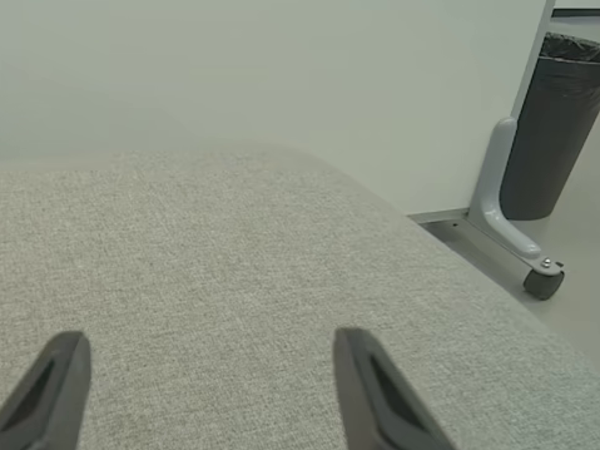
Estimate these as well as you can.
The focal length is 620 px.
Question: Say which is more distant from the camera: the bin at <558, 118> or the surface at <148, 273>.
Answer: The bin at <558, 118>.

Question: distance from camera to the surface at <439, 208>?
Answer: Approx. 111.9cm.

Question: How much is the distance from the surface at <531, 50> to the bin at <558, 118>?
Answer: Approx. 22.1cm.

